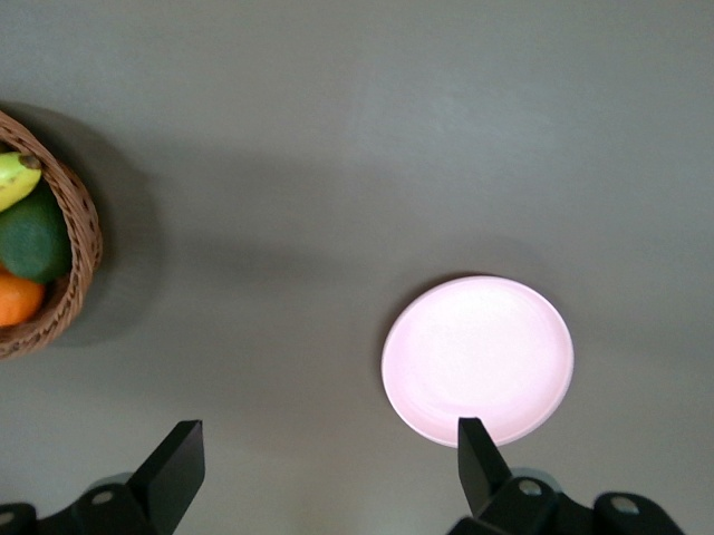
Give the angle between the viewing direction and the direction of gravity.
16 degrees
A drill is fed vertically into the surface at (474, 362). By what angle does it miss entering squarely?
2 degrees
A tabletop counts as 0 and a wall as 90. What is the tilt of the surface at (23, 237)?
13 degrees
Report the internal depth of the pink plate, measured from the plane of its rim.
0.017 m
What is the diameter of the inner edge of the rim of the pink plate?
0.182 m
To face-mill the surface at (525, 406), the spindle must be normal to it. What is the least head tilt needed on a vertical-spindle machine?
25 degrees
